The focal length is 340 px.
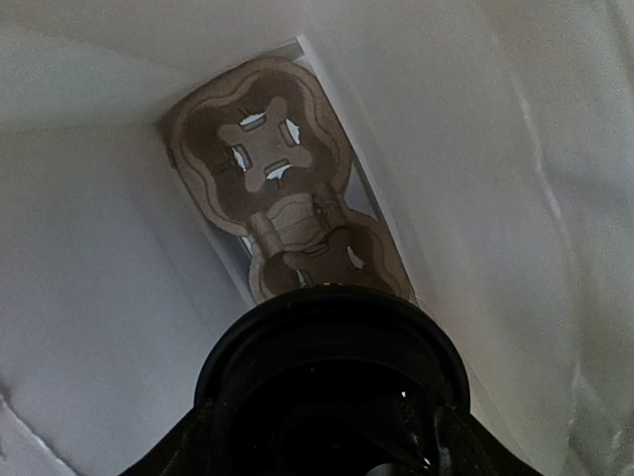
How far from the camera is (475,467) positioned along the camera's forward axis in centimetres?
5.4

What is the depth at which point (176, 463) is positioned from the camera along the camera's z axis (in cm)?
5.8

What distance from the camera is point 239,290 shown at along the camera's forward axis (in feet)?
0.874

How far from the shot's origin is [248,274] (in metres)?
0.268

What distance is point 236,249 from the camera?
26.6 centimetres

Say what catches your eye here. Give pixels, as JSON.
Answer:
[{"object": "paper bag", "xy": [104, 329]}, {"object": "brown cup carrier", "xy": [264, 169]}]
